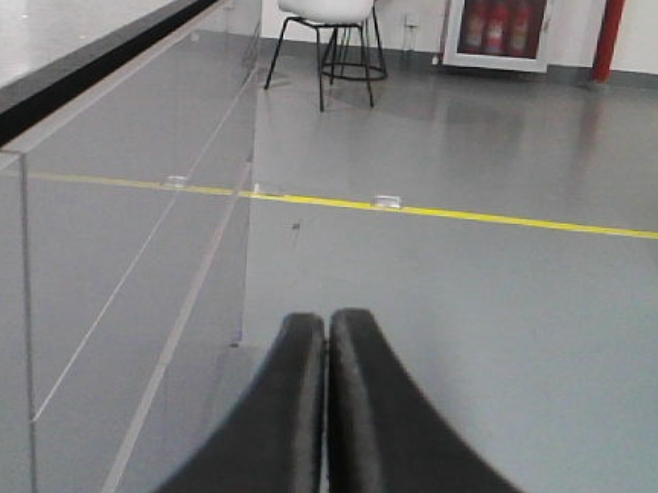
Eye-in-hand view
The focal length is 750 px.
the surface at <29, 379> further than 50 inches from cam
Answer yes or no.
no
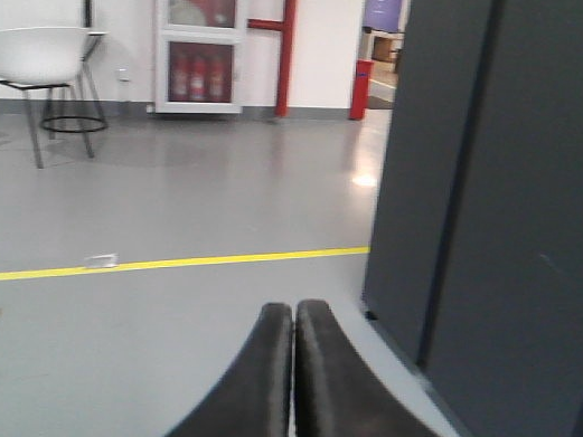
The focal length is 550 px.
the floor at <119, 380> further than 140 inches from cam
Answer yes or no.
no
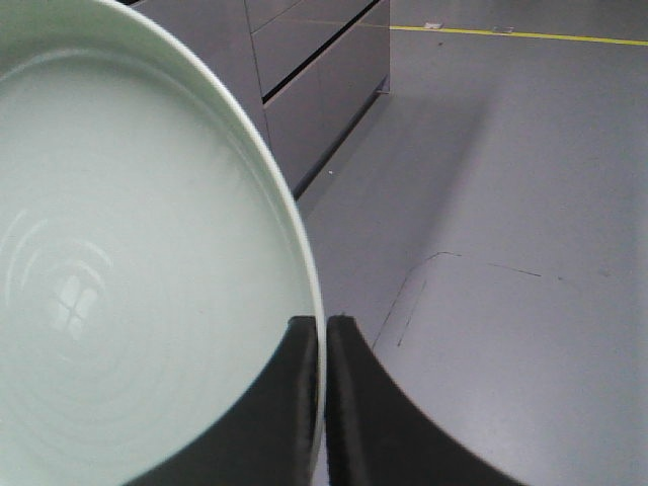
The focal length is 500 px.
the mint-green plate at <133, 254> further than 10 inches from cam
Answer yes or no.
no
